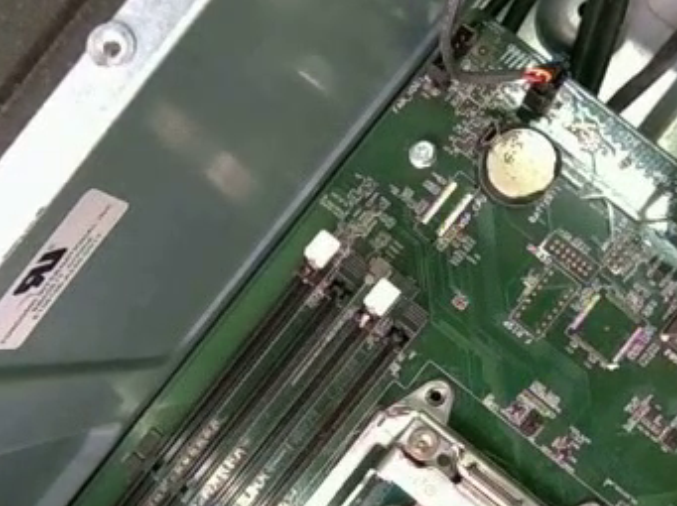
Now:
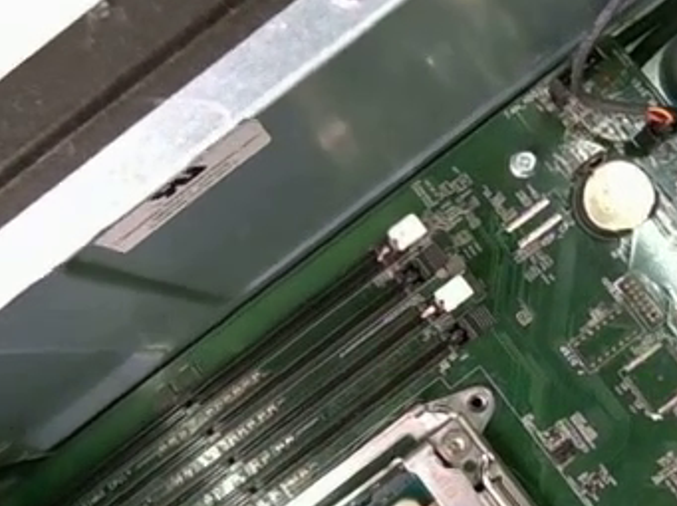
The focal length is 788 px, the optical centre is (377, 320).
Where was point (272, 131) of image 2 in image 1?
[128, 196]
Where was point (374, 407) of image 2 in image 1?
[337, 425]
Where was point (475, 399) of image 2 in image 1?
[433, 393]
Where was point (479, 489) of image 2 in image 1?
[457, 480]
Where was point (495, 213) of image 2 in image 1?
[407, 208]
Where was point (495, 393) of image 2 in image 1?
[450, 383]
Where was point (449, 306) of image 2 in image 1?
[381, 311]
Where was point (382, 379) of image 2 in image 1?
[337, 397]
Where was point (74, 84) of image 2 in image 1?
out of view
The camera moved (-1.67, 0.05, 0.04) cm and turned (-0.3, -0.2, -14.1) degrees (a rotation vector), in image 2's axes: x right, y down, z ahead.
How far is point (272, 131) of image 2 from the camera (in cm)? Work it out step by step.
In image 1: (128, 196)
Lens distortion: small
Without the rotation = (128, 196) rotated by (0.3, 0.2, 14.1) degrees = (169, 135)
Shift in x = 169 - 272 = -103 px
Pixels from centre = 169 - 377 = -208 px
Depth = (focal length · move right - pixels from centre · move ahead) / shift = (788 · (-1.67) - (-208) · 0.04) / (-103) = (-1315.96 - (-8.32)) / (-103) = -1307.64 / (-103) = 12.7 cm
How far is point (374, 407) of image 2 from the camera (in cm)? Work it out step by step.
In image 1: (337, 425)
Lens distortion: small
Without the rotation = (337, 425) rotated by (0.3, 0.2, 14.1) degrees = (316, 408)
Shift in x = 316 - 374 = -58 px
Pixels from centre = 316 - 377 = -61 px
Depth = (focal length · move right - pixels from centre · move ahead) / shift = (788 · (-1.67) - (-61) · 0.04) / (-58) = (-1315.96 - (-2.44)) / (-58) = -1313.52 / (-58) = 22.6 cm
